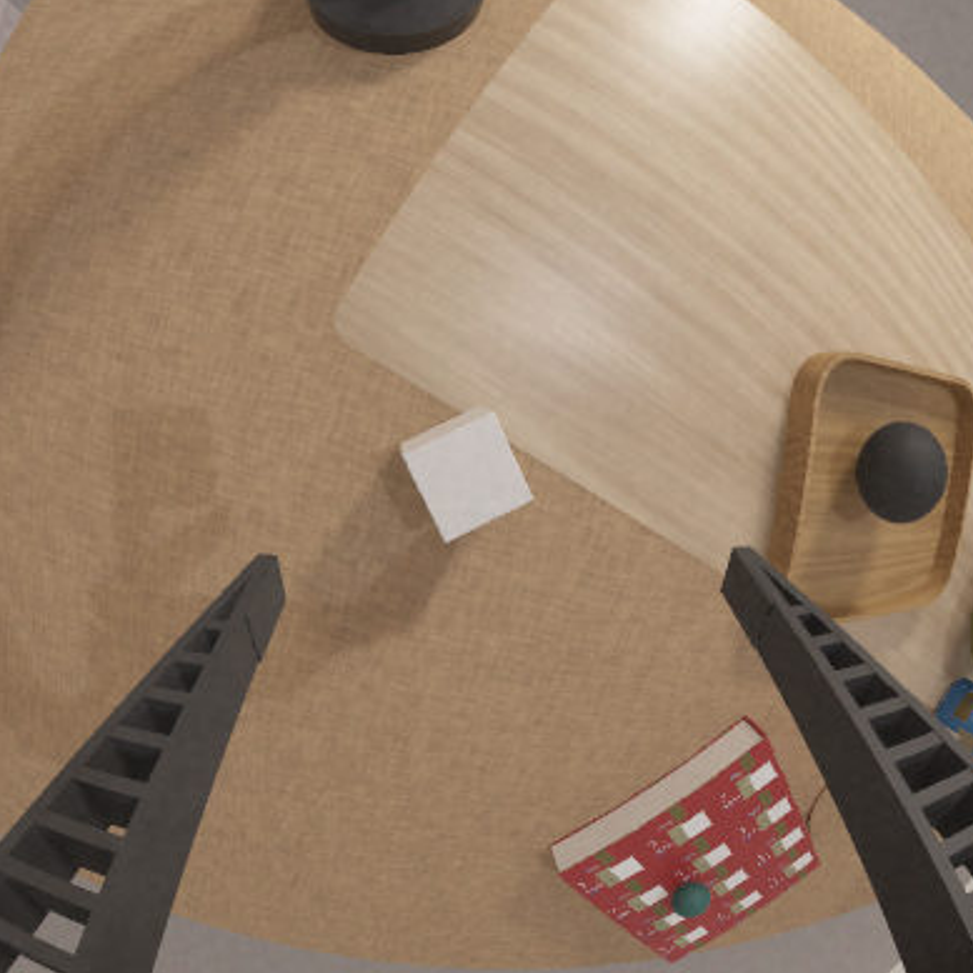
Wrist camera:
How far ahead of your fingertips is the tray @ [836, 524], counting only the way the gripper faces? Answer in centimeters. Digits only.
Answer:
13.9
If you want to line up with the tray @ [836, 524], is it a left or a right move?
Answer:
right
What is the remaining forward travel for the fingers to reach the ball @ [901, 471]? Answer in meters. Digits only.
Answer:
0.106
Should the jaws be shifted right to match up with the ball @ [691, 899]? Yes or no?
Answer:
yes
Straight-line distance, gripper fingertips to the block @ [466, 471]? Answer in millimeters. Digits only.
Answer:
95
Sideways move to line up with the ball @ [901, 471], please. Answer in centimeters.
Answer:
right 21.7
